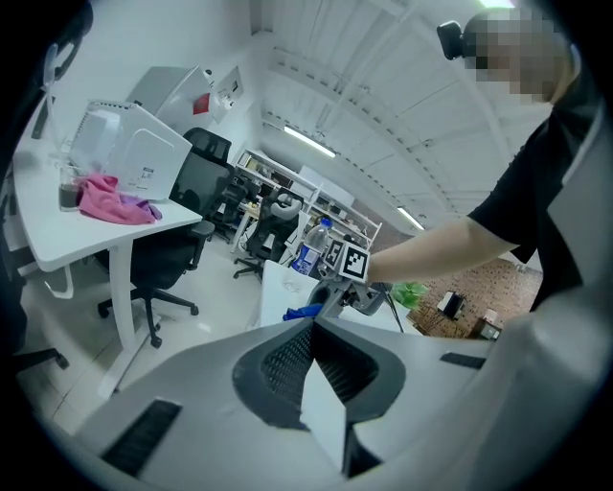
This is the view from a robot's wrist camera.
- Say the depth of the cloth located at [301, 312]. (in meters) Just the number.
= 0.27
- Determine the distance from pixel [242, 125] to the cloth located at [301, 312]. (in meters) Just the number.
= 3.18
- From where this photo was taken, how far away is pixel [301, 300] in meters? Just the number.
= 0.39
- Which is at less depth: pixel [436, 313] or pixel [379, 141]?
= pixel [379, 141]
